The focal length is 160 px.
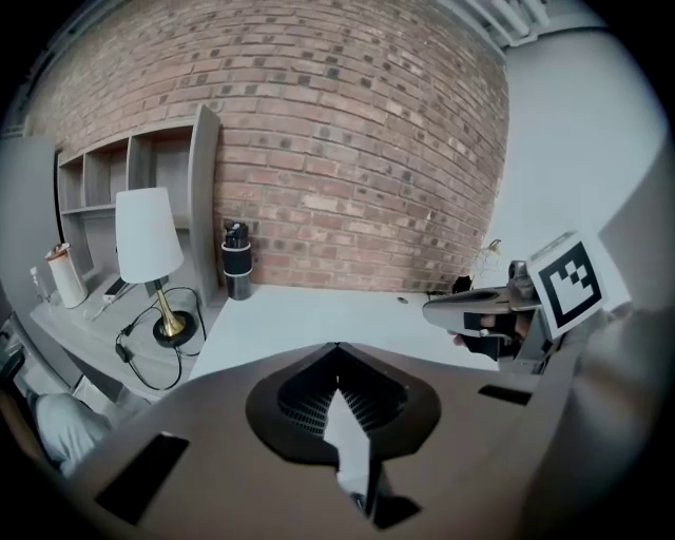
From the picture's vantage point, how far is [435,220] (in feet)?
2.08

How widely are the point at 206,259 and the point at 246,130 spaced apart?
1.402ft

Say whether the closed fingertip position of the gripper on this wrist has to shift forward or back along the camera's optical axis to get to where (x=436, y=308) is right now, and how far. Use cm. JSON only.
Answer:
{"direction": "forward", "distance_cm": 5.3}

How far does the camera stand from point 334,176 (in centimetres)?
48.6

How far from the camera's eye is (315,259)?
1.974ft

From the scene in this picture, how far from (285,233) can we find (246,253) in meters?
0.15

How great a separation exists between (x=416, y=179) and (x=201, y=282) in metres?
0.83

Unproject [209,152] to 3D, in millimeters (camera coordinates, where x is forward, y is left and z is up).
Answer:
(325, 358, 327)

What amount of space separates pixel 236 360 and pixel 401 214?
70.9cm

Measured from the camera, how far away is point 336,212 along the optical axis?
1.774ft

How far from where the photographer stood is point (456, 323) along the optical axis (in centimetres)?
14.1

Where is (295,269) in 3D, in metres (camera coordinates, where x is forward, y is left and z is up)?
(0.603, 0.150, -0.010)

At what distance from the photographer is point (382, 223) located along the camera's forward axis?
0.59 meters

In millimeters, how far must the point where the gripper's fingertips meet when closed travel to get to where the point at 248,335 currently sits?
380

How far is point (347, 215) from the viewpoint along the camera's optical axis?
553 mm

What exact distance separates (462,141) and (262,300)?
1067 millimetres

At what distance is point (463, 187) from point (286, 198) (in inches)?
31.11

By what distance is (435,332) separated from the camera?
0.53 metres

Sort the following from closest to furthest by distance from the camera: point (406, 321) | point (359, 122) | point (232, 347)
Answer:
point (232, 347) → point (359, 122) → point (406, 321)

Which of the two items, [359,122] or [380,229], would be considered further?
[380,229]

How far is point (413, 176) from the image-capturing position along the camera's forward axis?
532 mm

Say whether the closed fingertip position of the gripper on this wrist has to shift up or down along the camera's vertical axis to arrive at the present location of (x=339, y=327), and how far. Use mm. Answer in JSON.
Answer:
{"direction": "down", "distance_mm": 137}

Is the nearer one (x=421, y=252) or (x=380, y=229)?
(x=380, y=229)

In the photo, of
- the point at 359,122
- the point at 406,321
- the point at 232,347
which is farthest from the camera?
the point at 406,321

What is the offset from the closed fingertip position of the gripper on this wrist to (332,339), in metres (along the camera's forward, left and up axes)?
(0.323, 0.014, -0.154)

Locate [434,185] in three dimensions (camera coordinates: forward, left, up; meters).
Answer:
(0.561, -0.414, 0.342)

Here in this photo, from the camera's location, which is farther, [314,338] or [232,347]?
[314,338]
